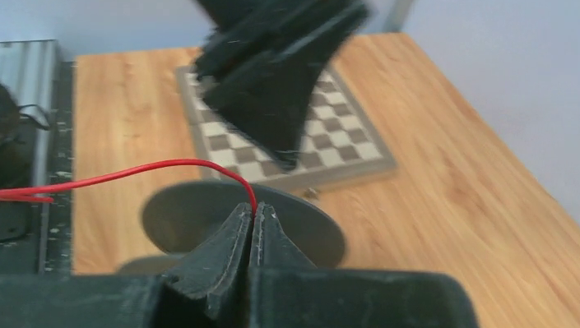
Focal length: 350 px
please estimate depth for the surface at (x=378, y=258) 46.8 centimetres
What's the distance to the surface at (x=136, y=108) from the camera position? 55.6 centimetres
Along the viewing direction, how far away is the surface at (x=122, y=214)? 44.0 centimetres
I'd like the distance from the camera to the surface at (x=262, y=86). 19.6 centimetres
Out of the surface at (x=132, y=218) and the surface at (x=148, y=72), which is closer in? the surface at (x=132, y=218)
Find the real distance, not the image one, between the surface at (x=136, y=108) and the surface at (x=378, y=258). 43.2 centimetres
